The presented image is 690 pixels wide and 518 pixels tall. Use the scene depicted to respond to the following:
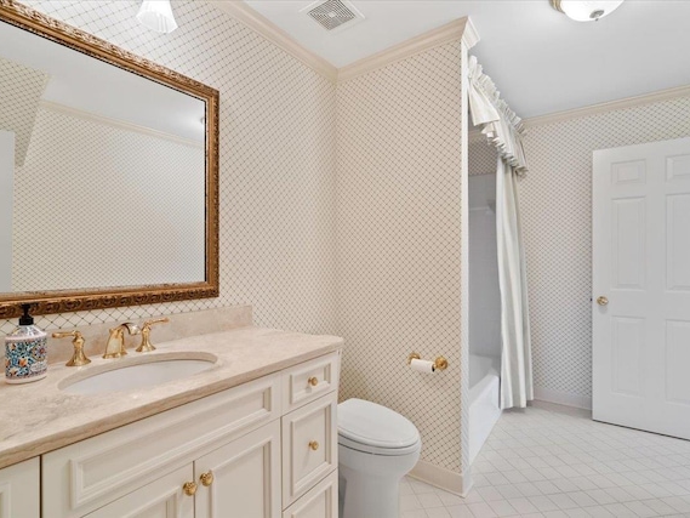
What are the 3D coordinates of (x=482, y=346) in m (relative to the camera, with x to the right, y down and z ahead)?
(1.26, 0.81, 3.28)

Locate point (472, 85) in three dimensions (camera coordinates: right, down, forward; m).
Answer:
(0.71, -0.97, 1.99)

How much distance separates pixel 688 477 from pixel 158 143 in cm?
321

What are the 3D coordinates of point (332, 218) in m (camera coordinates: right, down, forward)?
(-0.08, -0.26, 2.29)

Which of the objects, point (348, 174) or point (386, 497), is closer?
point (386, 497)

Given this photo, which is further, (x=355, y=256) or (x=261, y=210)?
(x=355, y=256)

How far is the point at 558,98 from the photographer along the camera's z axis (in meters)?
2.72

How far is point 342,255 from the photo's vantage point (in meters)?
2.29

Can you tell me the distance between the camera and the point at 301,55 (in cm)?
201

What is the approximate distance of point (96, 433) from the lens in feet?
2.21

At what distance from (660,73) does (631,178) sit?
69 cm

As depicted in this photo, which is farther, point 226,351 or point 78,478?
point 226,351

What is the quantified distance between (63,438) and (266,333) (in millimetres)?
889

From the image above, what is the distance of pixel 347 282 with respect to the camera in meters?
2.27

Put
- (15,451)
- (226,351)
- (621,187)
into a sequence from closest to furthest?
(15,451) → (226,351) → (621,187)

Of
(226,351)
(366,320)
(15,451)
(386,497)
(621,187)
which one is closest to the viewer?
(15,451)

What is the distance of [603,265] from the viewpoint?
8.84ft

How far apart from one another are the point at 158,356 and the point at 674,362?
10.5ft

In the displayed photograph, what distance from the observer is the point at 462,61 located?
1.84 metres

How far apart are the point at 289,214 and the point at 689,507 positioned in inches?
98.0

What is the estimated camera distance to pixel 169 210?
4.63 feet

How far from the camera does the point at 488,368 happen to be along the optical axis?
118 inches

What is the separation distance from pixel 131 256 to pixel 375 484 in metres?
1.39
